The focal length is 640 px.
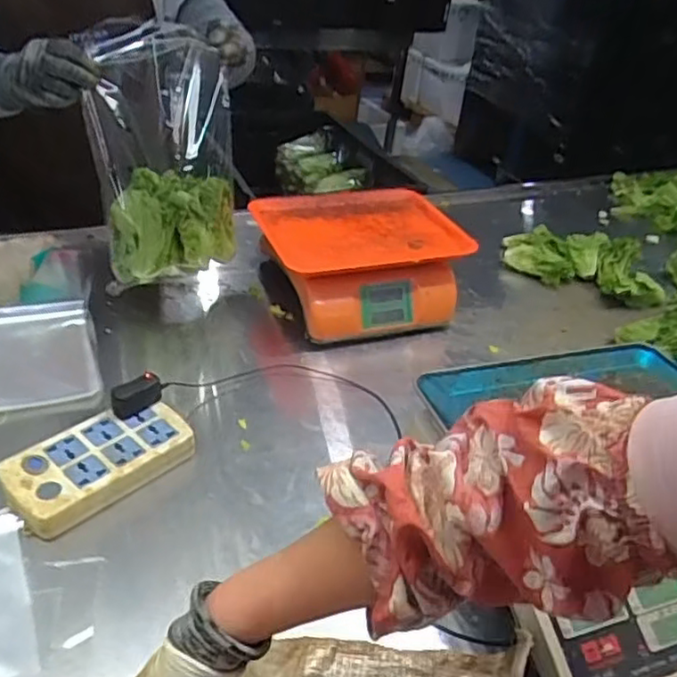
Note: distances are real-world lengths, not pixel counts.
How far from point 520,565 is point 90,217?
103.0cm

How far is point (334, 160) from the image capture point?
1.612 metres

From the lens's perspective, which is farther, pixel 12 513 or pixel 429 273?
pixel 429 273

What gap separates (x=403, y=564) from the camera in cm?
34.9

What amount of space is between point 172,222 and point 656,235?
949 mm

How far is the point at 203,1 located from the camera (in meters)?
1.020

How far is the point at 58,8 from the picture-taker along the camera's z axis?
97.9cm

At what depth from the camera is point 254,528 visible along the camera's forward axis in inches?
25.07

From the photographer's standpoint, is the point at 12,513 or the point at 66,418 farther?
the point at 66,418

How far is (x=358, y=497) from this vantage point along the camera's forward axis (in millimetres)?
372

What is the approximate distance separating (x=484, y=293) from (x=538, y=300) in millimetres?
89

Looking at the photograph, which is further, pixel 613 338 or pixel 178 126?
pixel 613 338

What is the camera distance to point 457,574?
1.173 ft

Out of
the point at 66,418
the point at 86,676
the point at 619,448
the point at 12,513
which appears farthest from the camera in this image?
the point at 66,418

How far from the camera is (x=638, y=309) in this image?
1064mm

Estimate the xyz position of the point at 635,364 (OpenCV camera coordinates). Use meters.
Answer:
(0.339, 0.030, 0.731)

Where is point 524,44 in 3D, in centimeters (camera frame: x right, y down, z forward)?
(75.3, -119.4, 259.5)

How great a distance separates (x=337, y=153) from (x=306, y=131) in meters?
0.191

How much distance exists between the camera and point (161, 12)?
105.3 centimetres

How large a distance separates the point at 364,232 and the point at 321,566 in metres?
0.636

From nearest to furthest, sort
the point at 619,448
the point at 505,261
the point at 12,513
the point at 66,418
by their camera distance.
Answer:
1. the point at 619,448
2. the point at 12,513
3. the point at 66,418
4. the point at 505,261

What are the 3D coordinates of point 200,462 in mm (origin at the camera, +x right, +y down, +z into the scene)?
(-150, 136, 699)

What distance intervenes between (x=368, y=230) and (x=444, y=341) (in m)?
0.202
